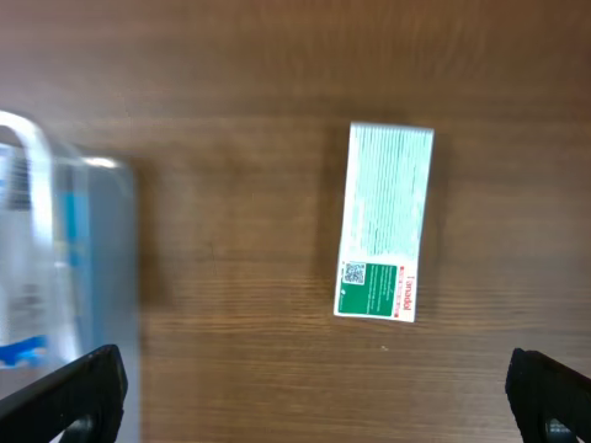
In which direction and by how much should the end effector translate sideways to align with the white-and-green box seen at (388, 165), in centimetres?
3.7 cm to the right
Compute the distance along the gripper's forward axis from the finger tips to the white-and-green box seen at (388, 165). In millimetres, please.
165 mm
